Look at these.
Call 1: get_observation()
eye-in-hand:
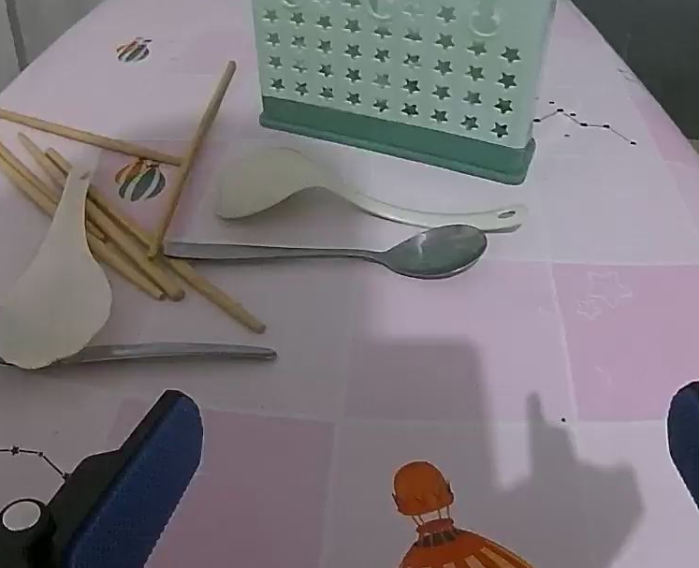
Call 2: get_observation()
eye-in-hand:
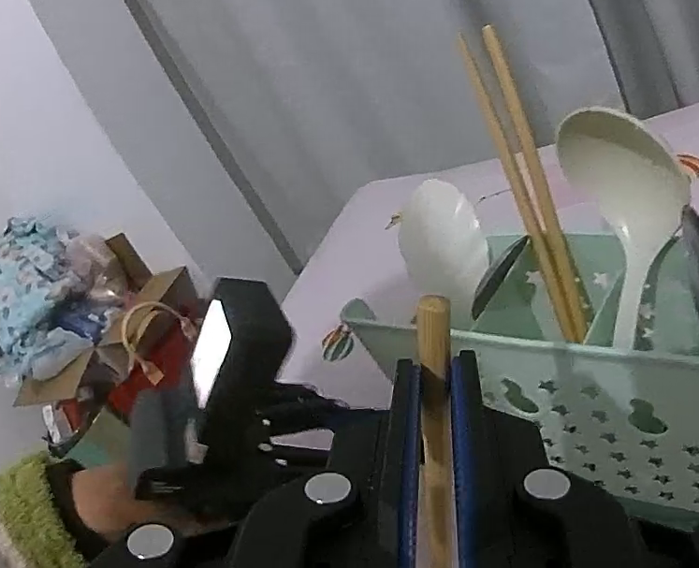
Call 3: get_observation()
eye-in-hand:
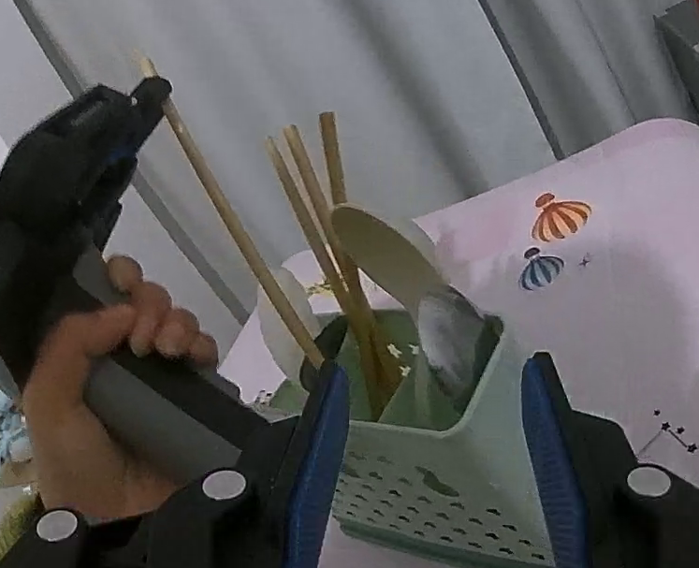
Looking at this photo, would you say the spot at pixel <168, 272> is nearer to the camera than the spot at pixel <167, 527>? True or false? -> false
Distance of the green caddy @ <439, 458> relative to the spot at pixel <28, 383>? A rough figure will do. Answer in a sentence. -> The real-world distance between the spot at pixel <28, 383> and the green caddy @ <439, 458> is approximately 14 centimeters.
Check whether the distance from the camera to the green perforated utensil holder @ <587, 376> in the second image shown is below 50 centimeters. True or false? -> true
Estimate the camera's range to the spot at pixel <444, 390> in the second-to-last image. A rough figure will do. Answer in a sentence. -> The spot at pixel <444, 390> in the second-to-last image lies at roughly 12 centimeters from the camera.
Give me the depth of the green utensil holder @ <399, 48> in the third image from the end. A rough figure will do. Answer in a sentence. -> The depth of the green utensil holder @ <399, 48> in the third image from the end is 31 centimeters.
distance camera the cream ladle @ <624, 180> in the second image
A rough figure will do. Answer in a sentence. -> From the lens, the cream ladle @ <624, 180> in the second image is about 19 centimeters away.
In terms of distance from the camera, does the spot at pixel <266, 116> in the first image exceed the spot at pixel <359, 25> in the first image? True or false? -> true
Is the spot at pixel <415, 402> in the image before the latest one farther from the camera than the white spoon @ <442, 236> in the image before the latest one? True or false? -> false
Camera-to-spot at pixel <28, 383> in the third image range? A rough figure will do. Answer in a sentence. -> The spot at pixel <28, 383> in the third image appears at a camera distance of 16 centimeters.
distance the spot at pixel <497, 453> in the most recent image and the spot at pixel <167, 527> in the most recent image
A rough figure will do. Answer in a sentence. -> Measured point to point, the spot at pixel <497, 453> in the most recent image and the spot at pixel <167, 527> in the most recent image are 14 centimeters apart.
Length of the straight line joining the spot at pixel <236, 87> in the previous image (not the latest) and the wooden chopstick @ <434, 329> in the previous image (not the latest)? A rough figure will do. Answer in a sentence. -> The direct distance between the spot at pixel <236, 87> in the previous image (not the latest) and the wooden chopstick @ <434, 329> in the previous image (not the latest) works out to 142 centimeters.
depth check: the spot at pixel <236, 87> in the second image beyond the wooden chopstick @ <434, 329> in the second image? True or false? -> true
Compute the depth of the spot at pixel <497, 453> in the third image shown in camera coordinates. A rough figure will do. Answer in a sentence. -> Seen from the camera, the spot at pixel <497, 453> in the third image shown lies at a depth of 19 centimeters.
